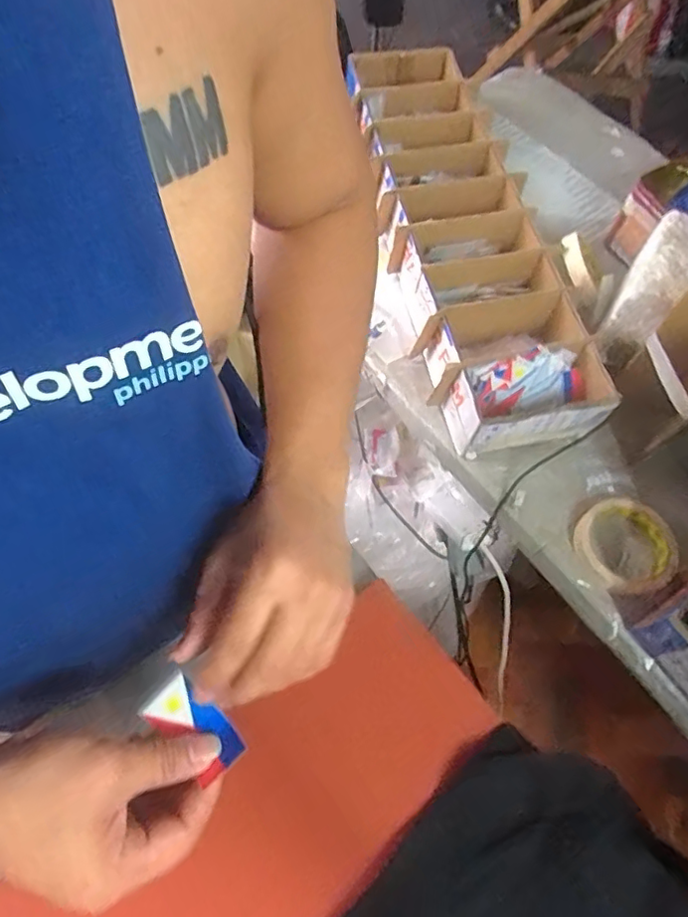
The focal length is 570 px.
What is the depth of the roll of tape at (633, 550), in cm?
57.2
